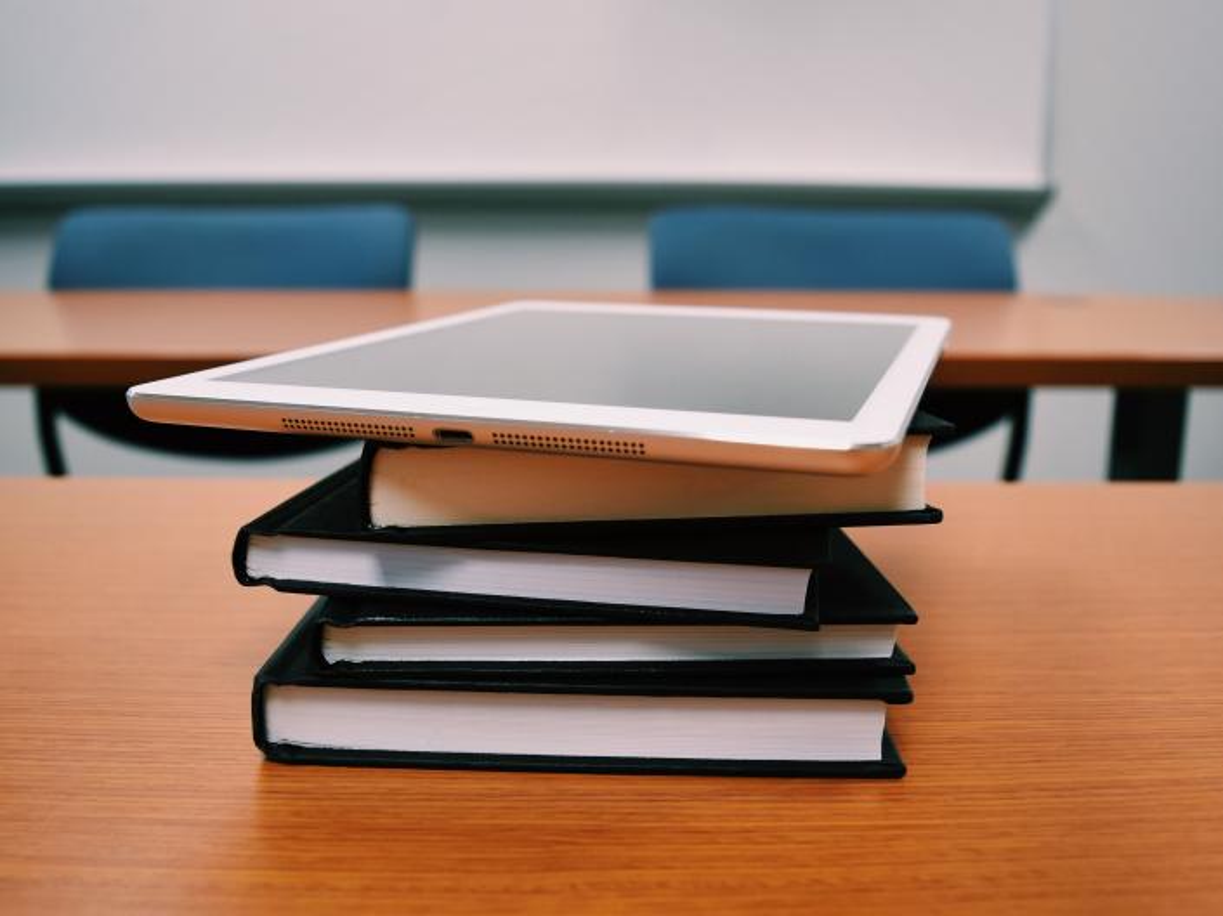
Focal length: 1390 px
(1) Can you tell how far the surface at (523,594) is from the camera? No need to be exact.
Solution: Around 31 cm.
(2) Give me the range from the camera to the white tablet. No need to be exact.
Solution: Around 31 cm.
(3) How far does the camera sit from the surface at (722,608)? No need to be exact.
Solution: Around 30 cm.
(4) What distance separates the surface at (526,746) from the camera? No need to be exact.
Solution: Around 31 cm.
